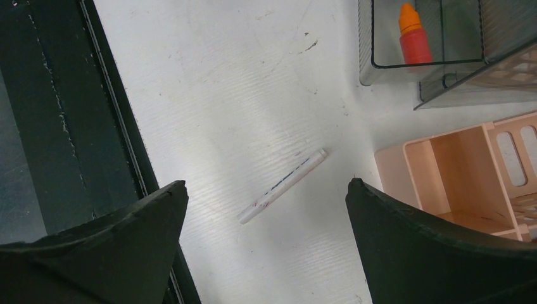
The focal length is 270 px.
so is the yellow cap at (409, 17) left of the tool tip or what no
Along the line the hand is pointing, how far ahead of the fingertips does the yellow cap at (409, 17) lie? 6 in
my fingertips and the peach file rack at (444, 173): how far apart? 9 in
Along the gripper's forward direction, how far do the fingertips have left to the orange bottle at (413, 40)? 6 in
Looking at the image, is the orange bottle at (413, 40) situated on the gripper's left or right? right
